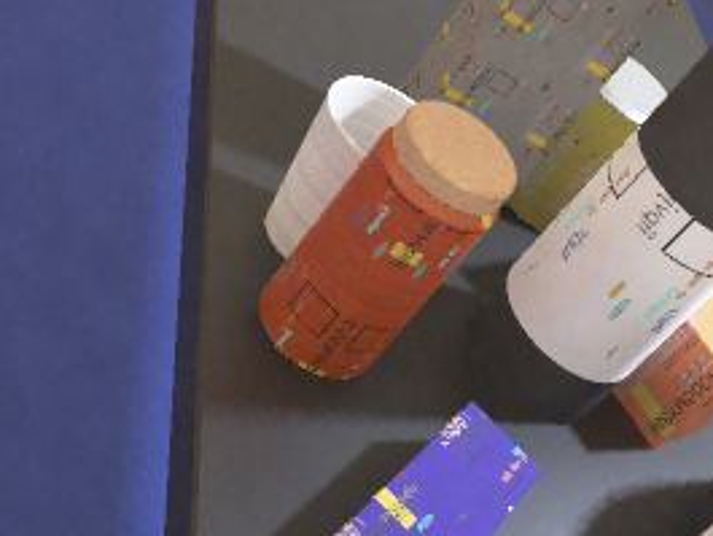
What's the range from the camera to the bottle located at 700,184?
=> About 59.2cm
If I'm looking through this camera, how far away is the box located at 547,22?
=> About 67.5cm
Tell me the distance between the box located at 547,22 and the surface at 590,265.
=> About 13.6cm
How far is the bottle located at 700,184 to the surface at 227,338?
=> About 23.5cm
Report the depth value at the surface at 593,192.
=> About 64.4cm
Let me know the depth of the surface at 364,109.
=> About 67.4cm
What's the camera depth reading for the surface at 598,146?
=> About 77.4cm
